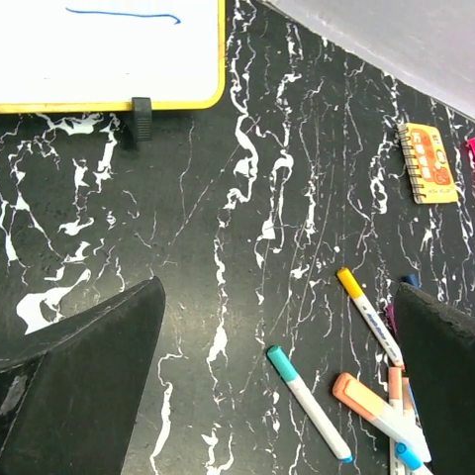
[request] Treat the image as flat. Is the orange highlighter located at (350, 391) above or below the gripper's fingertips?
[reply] below
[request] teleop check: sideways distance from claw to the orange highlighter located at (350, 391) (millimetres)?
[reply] right: 63 millimetres
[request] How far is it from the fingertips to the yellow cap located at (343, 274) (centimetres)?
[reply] roughly 24.0 centimetres
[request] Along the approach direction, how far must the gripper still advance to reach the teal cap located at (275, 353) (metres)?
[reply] roughly 0.053 metres
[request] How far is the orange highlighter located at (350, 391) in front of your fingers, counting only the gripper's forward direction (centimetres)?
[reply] roughly 3.6 centimetres
